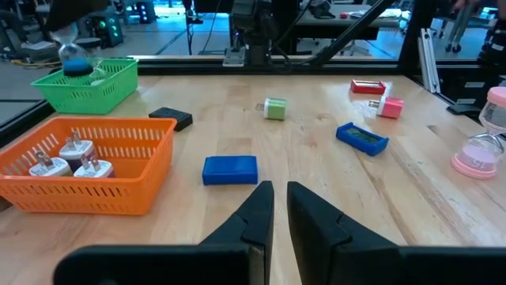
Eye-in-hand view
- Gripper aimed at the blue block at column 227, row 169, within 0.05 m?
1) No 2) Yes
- 1
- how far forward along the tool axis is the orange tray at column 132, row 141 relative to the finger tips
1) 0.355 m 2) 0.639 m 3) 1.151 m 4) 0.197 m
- 4
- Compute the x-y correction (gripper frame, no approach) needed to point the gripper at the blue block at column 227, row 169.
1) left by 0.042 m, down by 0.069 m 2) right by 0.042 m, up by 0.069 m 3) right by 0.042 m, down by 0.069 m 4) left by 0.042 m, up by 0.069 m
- 1
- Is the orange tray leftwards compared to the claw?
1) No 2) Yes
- 2
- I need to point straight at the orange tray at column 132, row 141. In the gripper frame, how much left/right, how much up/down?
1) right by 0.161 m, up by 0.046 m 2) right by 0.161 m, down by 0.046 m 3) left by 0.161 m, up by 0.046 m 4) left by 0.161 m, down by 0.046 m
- 4
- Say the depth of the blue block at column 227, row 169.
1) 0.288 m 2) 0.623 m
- 1
